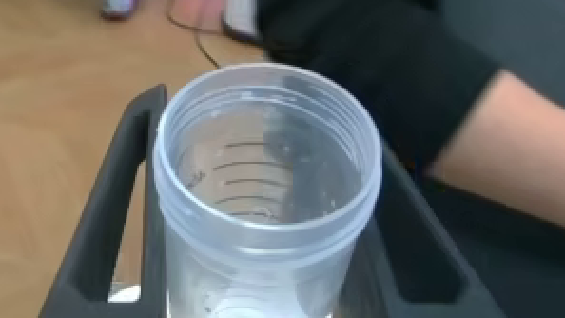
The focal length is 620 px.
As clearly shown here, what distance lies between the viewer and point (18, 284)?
113.1 centimetres

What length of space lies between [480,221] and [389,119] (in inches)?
4.84

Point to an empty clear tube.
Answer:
(269,225)

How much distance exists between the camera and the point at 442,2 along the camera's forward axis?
54.0 cm

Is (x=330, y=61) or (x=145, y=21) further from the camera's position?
(x=145, y=21)

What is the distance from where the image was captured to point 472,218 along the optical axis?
0.508m

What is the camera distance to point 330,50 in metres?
0.459

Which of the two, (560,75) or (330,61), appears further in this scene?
(560,75)

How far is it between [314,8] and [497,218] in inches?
8.41

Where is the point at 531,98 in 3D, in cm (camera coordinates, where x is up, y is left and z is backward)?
(4.2, -16.6, -44.3)

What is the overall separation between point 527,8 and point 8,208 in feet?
3.637

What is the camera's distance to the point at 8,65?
5.245ft

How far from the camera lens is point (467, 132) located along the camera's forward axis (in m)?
0.434

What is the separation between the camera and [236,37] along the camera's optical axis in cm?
186.4

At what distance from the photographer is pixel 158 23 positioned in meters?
1.849

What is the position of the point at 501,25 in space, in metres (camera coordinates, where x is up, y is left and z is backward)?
(0.108, -0.173, -0.522)
